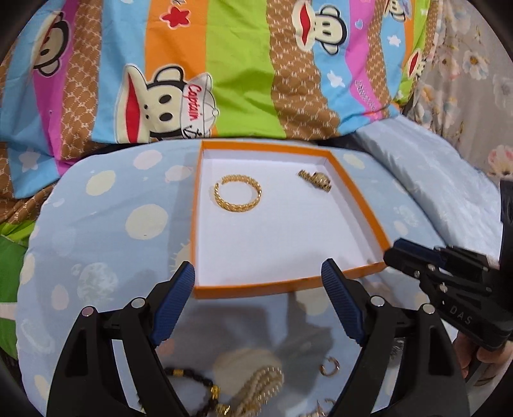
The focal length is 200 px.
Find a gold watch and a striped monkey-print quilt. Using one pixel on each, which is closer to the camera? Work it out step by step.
Gold watch: at (316, 180), depth: about 27.2 cm
Striped monkey-print quilt: at (224, 71), depth: about 33.2 cm
Depths: 27.2 < 33.2
Closer to the camera: gold watch
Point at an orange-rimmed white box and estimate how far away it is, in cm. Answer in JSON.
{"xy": [276, 290], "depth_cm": 15.4}
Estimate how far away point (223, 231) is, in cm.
20.2
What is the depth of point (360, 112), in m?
0.438
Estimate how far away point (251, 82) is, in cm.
36.6
